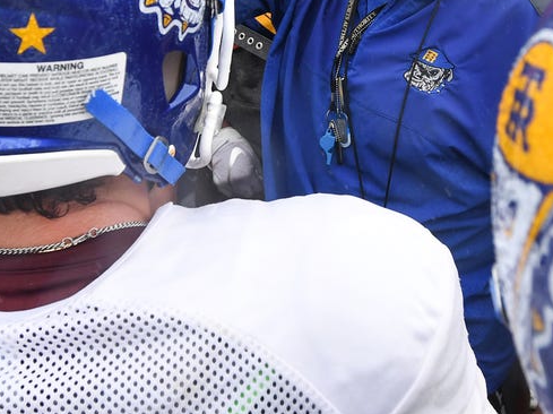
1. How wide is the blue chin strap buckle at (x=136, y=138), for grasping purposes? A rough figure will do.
17 mm.
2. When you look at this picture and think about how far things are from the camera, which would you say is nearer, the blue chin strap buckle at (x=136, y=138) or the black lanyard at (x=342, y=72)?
The blue chin strap buckle.
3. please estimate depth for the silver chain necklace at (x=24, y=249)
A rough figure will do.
762 mm.
